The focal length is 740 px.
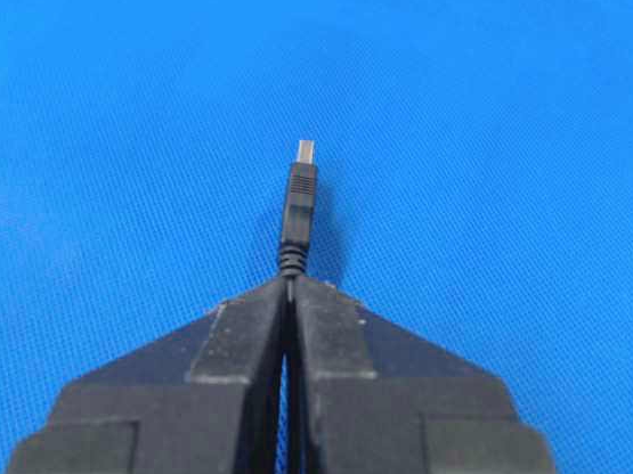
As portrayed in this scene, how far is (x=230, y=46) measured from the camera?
24.5 cm

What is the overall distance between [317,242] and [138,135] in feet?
0.21

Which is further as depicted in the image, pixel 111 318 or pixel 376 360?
pixel 111 318

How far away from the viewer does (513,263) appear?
0.20 metres

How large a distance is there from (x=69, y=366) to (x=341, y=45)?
0.14 m

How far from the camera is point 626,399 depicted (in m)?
0.17

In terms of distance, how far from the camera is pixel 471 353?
7.05 inches

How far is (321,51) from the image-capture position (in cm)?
24.7

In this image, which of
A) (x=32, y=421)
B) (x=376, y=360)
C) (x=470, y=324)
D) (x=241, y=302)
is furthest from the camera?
(x=470, y=324)

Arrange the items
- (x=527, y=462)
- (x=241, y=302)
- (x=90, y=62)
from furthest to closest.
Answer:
(x=90, y=62) → (x=241, y=302) → (x=527, y=462)

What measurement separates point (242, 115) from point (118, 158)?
4.0 centimetres

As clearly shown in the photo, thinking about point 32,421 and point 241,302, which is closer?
point 241,302

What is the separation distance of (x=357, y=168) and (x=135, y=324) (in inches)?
3.10

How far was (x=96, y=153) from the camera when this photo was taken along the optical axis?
0.21 metres

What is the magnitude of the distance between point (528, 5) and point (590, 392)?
156 millimetres

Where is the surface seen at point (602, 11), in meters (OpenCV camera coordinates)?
(0.104, -0.082, 0.275)

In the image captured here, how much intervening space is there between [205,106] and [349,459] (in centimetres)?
17.4

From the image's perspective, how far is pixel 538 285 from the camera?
19.4 cm

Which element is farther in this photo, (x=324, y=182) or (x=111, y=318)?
(x=324, y=182)

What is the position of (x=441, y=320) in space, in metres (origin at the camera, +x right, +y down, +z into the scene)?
(0.031, 0.021, 0.184)

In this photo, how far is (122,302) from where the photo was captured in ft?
0.59

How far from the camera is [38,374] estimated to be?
0.17 meters

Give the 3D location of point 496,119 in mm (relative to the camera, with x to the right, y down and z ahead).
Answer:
(56, -37, 233)
